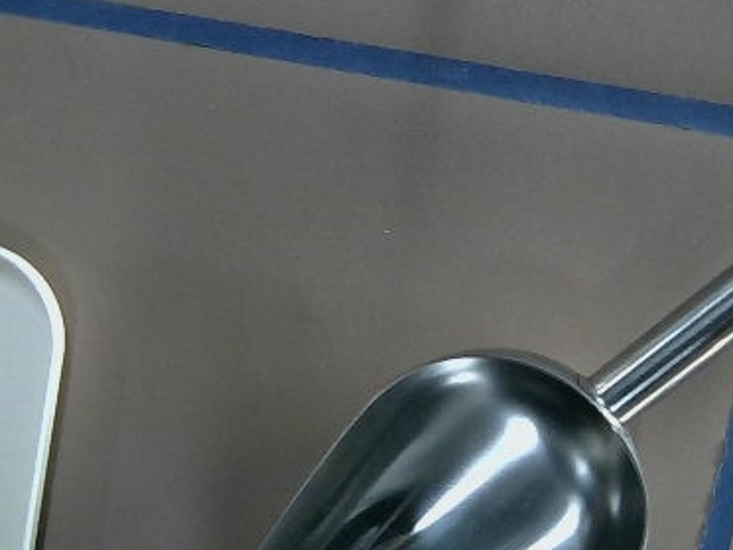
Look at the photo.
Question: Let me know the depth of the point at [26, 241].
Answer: 346 mm

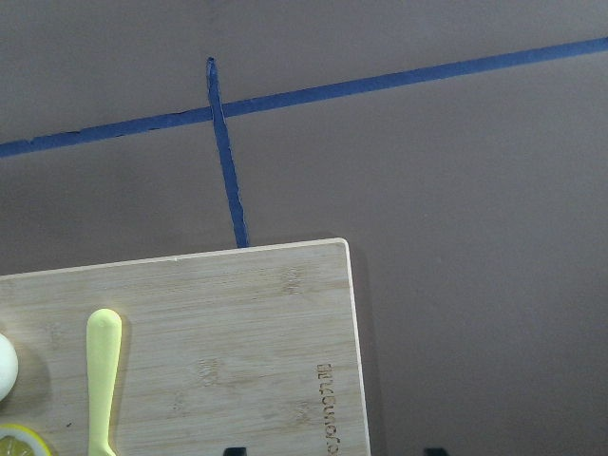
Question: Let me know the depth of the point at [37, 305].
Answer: 304 mm

